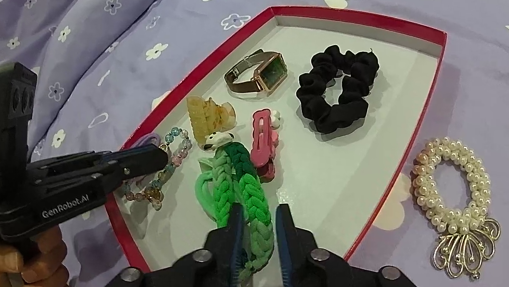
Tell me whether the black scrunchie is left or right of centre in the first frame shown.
right

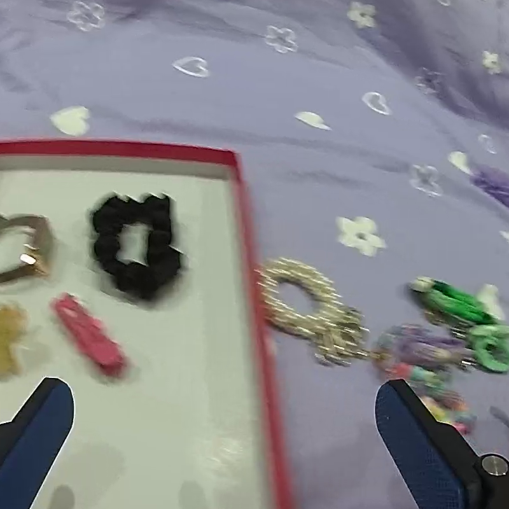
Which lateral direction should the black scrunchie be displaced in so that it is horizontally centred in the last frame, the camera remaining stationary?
right

